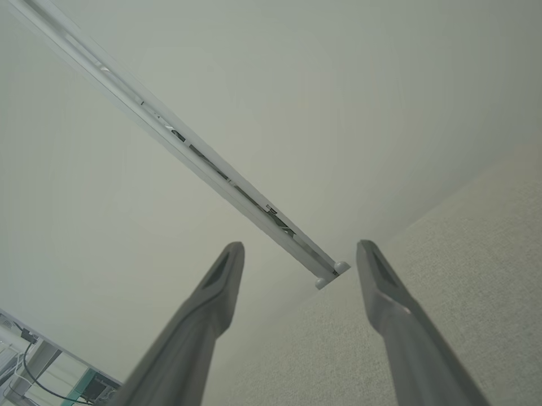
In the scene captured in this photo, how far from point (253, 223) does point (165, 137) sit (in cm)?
29.1

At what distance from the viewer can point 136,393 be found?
0.055 metres

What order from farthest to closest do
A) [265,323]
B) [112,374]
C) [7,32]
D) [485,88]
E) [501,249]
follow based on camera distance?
[112,374] > [265,323] > [7,32] > [485,88] > [501,249]

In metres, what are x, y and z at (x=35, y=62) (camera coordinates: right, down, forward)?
(-0.516, -0.309, 0.662)

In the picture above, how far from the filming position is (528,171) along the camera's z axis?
294mm

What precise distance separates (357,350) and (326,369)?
0.047 m

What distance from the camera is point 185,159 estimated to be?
2.299ft

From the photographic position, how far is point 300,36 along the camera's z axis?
1.858 feet

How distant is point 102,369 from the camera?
1085 millimetres

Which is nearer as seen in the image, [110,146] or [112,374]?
[110,146]

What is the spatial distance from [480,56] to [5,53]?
100.5 cm

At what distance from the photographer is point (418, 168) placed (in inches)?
24.32

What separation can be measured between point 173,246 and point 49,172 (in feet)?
1.178

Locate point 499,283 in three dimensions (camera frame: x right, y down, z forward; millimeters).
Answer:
(201, 71, 218)

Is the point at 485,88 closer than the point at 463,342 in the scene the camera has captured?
No

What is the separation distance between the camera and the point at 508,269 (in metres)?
0.221

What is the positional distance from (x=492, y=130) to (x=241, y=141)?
0.552m

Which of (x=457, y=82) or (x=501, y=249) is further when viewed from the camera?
(x=457, y=82)

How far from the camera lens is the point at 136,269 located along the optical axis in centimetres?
86.3

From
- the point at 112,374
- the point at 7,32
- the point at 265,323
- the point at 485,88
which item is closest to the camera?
the point at 485,88

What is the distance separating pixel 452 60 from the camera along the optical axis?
52.7 cm

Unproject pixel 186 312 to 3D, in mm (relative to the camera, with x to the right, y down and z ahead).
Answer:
(-23, 30, 76)

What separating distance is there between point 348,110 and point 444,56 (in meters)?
0.205
